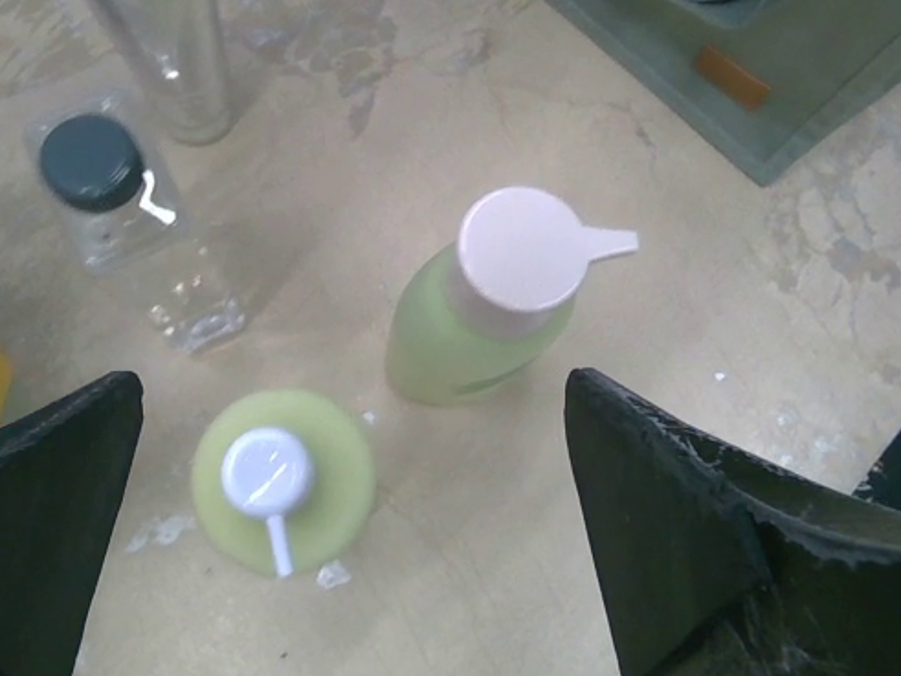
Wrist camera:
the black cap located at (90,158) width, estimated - 0.03 meters
